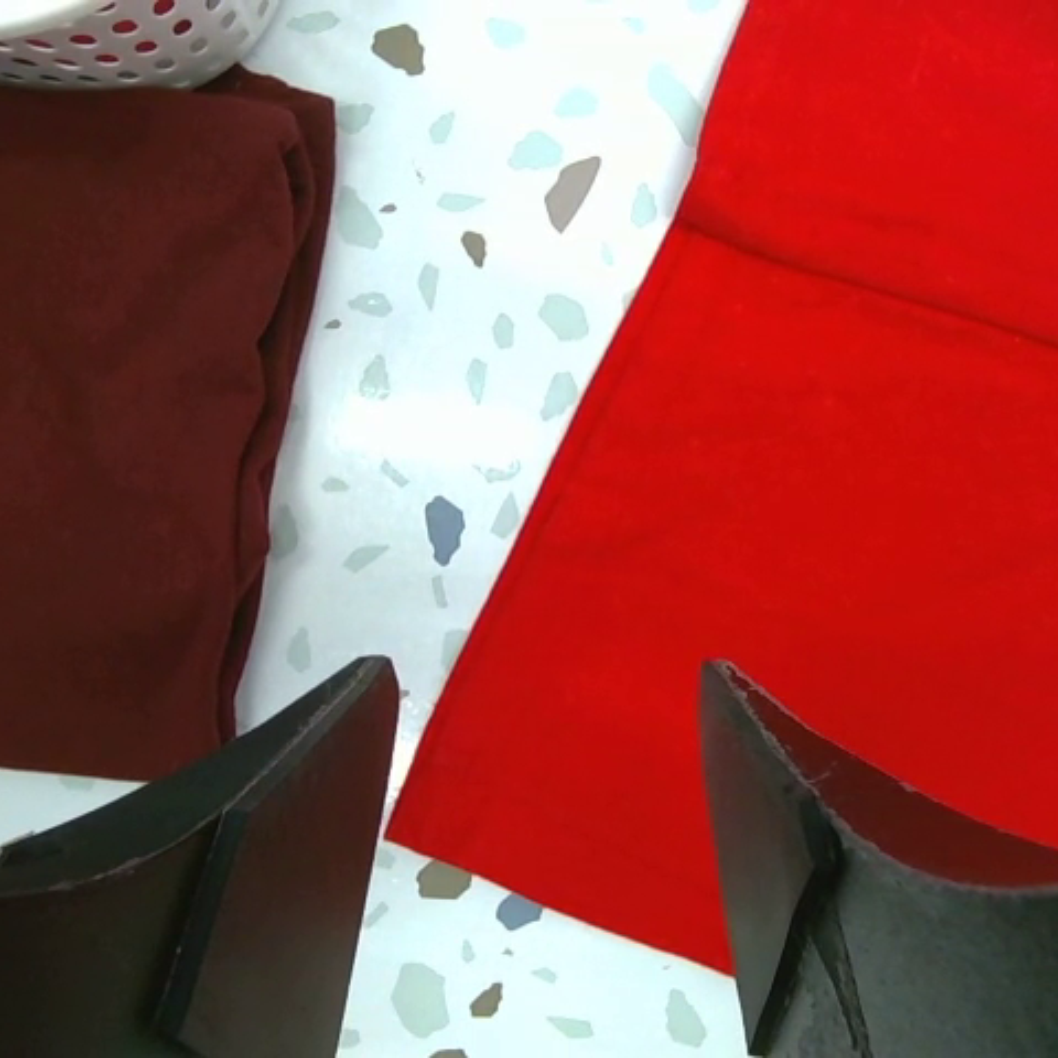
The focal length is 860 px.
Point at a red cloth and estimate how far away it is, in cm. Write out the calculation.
Location: (95, 270)
Edges: (102, 93), (102, 772)
Size in pixels = 772 - 93 = 679 px
Real size ≈ 20.7 cm
Distance = focal length × real size / size in pixels = 860 × 20.7 / 679 = 26.2 cm
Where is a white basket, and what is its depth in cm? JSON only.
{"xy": [16, 42], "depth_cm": 23.0}
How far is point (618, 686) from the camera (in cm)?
27.8
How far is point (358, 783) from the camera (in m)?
0.122
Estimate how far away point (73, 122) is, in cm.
25.7
